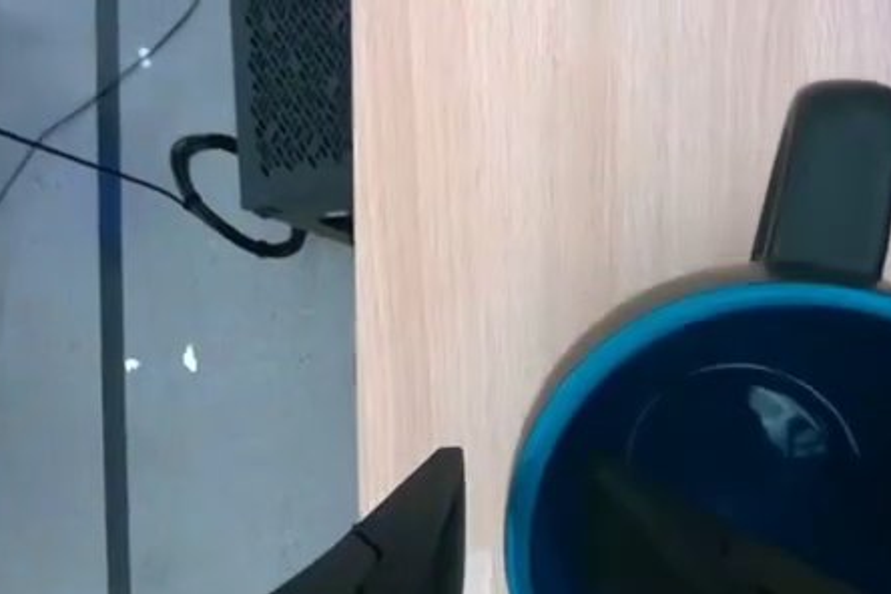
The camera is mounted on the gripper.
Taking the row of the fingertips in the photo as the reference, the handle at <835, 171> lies above it.
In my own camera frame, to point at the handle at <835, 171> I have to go up.
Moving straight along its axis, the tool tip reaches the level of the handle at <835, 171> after 13 mm.
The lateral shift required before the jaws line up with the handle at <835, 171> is 50 mm to the right.
